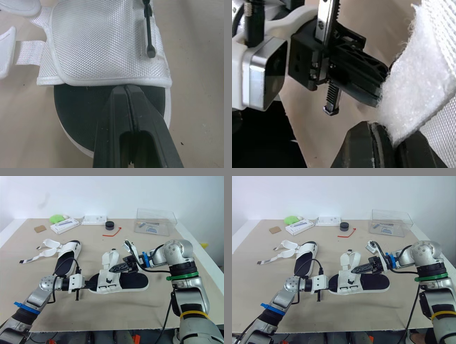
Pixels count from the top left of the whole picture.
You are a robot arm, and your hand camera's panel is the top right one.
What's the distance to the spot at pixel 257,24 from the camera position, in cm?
17.7
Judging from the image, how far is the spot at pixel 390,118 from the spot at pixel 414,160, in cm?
1.7
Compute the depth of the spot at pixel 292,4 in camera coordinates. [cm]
22.0
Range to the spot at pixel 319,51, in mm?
204
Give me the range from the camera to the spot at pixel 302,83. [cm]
22.3
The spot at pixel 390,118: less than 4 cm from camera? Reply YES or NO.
NO.
